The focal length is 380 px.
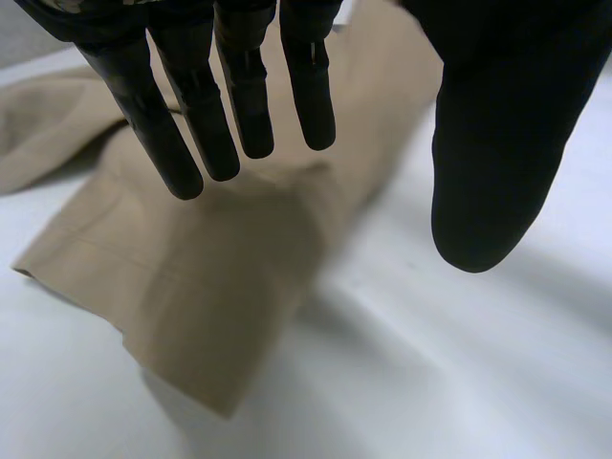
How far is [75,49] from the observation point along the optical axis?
2.212 feet

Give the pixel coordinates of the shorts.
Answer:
(191, 276)
